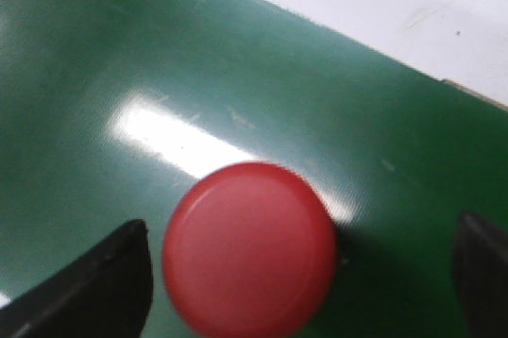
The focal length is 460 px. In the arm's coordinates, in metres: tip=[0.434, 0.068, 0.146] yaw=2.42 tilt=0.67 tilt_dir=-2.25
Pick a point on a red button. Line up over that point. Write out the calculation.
Red button: pixel (250, 254)
Going straight down, the gripper lands at: (311, 252)
Gap right in the image ≈ -0.013 m
Gap up in the image ≈ -0.001 m
Image right, in the arm's axes = (cos(yaw), sin(yaw)) = (cos(2.42), sin(2.42)) = (-0.751, 0.661)
Image up, in the arm's axes = (-sin(yaw), cos(yaw)) = (-0.661, -0.751)
Move = gap right × image right + gap up × image up = -0.013 × (-0.751, 0.661) + (-0.001) × (-0.661, -0.751) = (0.010, -0.008) m
New position = tip + move = (0.434, 0.068) + (0.010, -0.008) = (0.444, 0.060) m
Length of the move = √(0.010² + (-0.008)²) = 0.013 m
Already lined up (within 0.02 m)? 0.013 < 0.02, so yes
